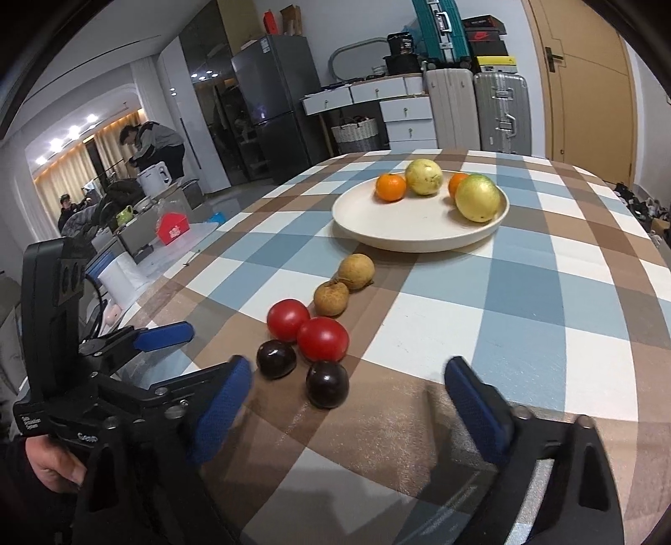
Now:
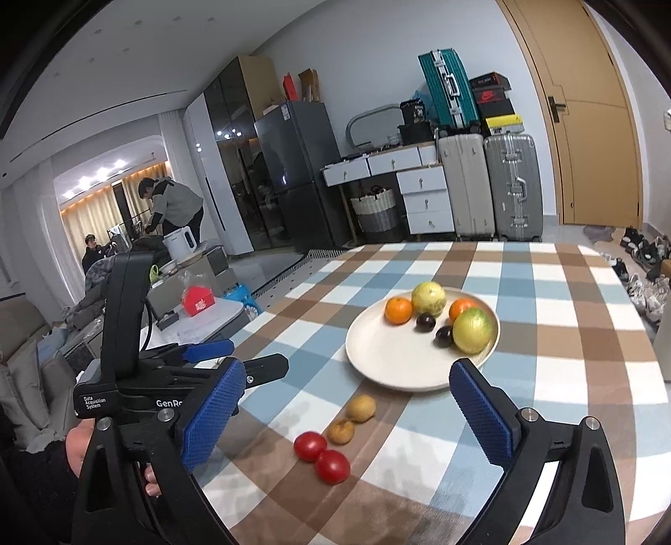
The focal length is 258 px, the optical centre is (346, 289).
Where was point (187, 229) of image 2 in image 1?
[161, 165]
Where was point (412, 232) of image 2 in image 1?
hidden
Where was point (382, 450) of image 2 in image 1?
[387, 320]
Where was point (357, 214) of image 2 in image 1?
[338, 142]
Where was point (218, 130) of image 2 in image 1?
[194, 72]
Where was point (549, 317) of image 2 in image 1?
[554, 207]
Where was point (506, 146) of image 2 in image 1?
[497, 83]
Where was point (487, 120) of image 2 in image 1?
[479, 58]
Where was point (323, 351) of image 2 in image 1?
[306, 231]
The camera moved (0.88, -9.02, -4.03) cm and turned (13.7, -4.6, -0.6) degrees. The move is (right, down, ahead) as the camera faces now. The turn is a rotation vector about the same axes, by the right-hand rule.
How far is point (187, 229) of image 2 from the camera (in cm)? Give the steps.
Match in image 1: (161, 165)
Lens distortion: too large to triangulate
Estimated depth ≈ 147.9 cm
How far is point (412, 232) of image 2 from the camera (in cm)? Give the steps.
Match in image 1: hidden, so can't triangulate
Estimated depth ≈ 218.9 cm
